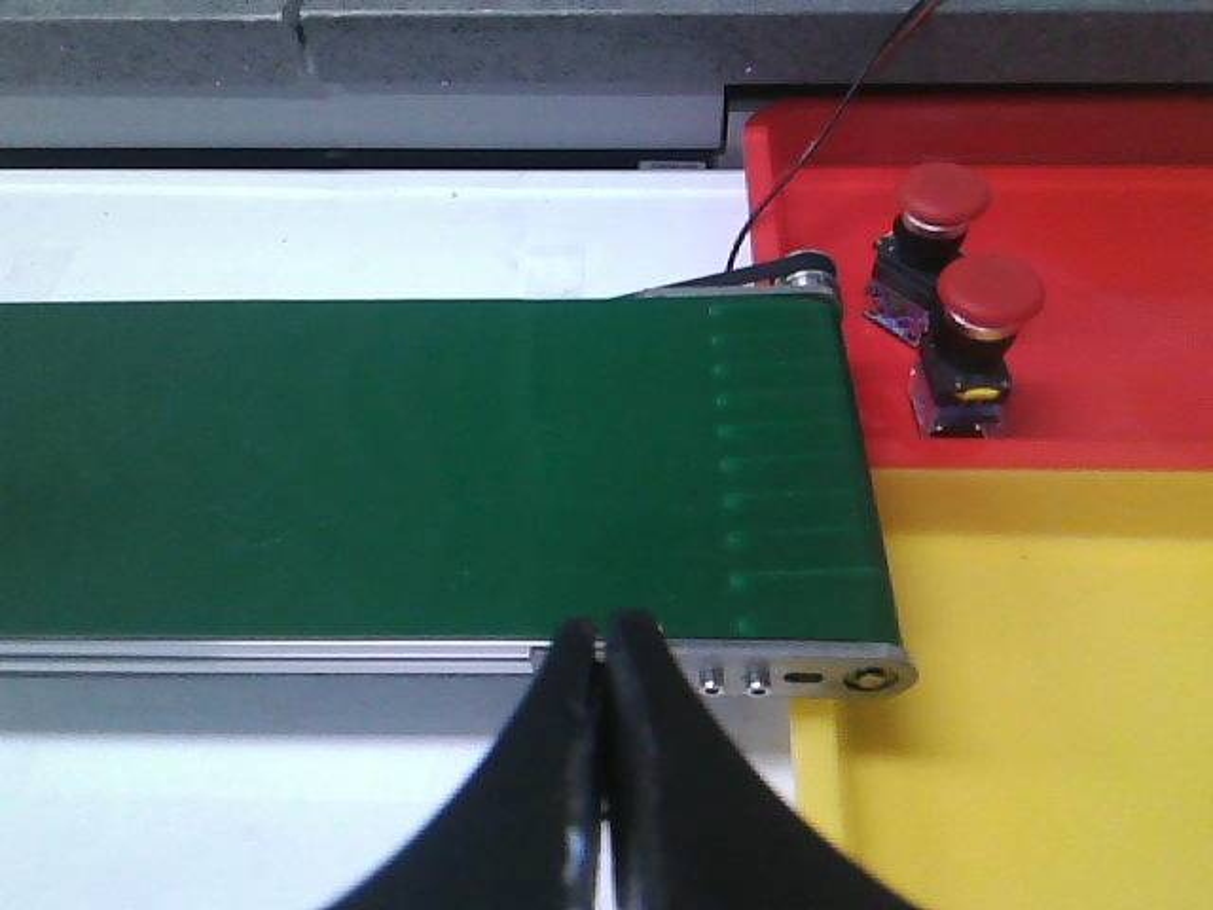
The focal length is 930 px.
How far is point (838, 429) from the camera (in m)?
0.327
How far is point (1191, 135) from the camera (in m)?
0.506
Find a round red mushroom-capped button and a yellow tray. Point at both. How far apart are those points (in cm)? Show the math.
Round red mushroom-capped button: at (941, 194), depth ≈ 39.5 cm
Yellow tray: at (1037, 776), depth ≈ 31.4 cm
Offset in the image plane ≈ 21.5 cm
Depth offset = 39.5 − 31.4 = 8.1 cm
Straight-line distance = √(offset in the image plane² + depth offset²) = √(21.5² + 8.1²) = 23.0 cm
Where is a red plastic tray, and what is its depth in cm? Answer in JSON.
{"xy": [1102, 179], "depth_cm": 51.6}
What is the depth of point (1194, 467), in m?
0.353
